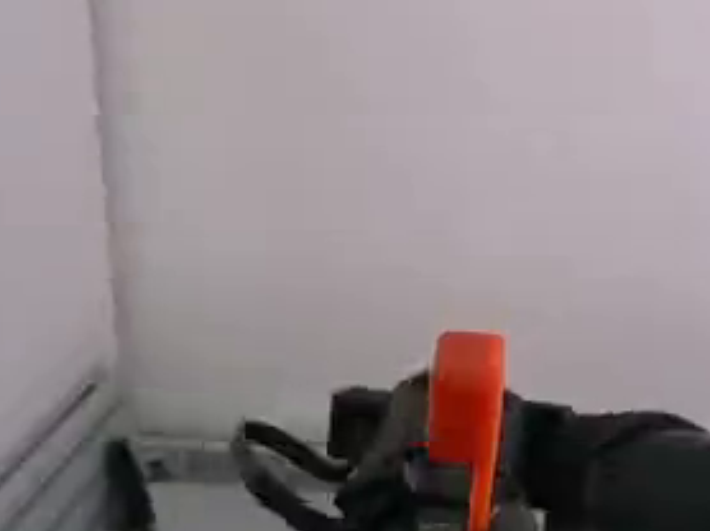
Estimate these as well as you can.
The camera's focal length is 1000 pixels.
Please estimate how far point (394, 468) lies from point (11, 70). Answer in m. 0.62 m
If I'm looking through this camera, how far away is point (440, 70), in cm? 88 cm
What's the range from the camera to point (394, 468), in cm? 28 cm
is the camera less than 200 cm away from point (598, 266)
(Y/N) Y
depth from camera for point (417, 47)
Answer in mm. 873 mm
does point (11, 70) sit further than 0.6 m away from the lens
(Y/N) Y
